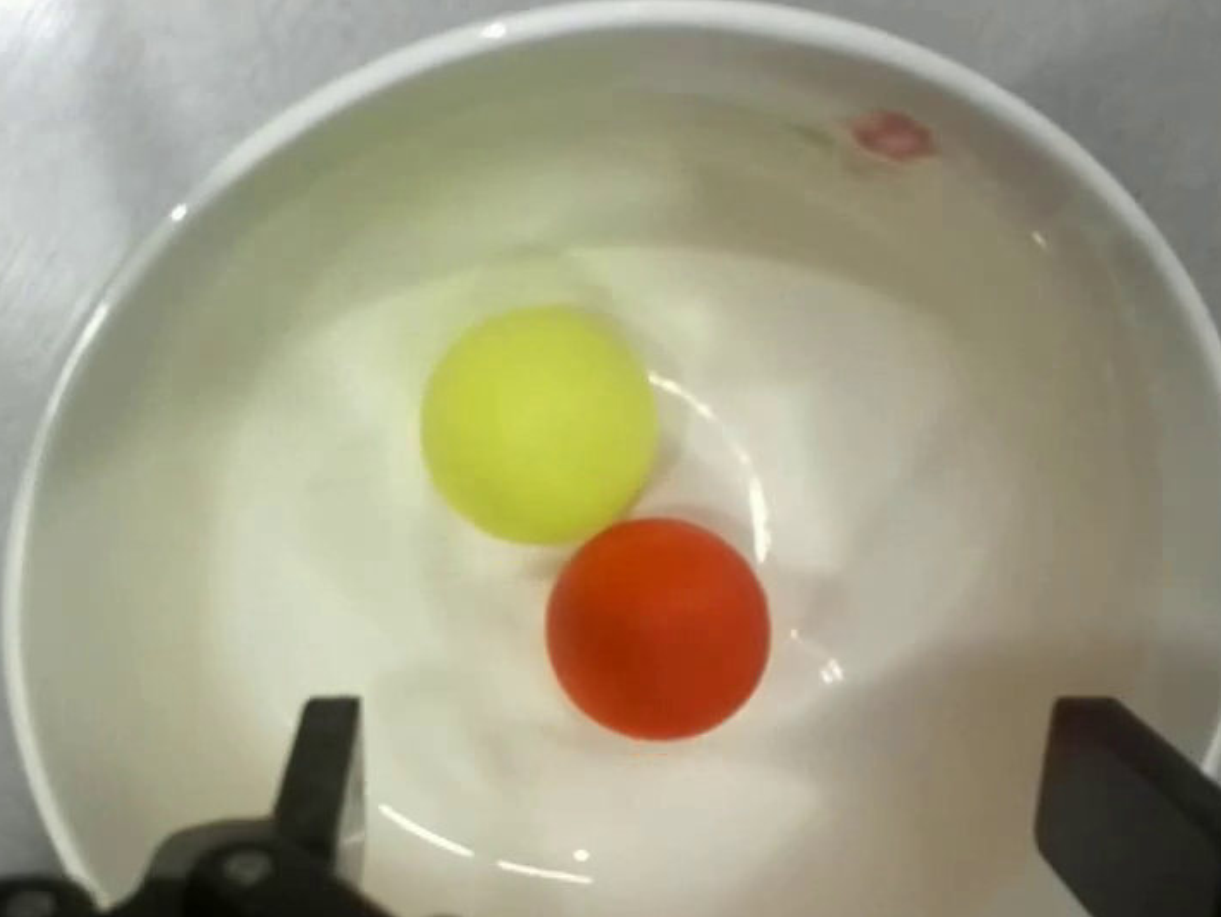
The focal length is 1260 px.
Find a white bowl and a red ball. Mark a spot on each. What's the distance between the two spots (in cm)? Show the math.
White bowl: at (982, 456), depth ≈ 20.9 cm
Red ball: at (659, 628), depth ≈ 21.4 cm
Gap in the image plane ≈ 6.0 cm
Depth gap = 21.4 - 20.9 = 0.5 cm
Total distance = √(gap in the image plane² + depth gap²) = √(6.0² + 0.5²) = 6.0 cm
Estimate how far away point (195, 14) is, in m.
0.218
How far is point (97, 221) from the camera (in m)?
0.230
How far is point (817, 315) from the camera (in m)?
0.213
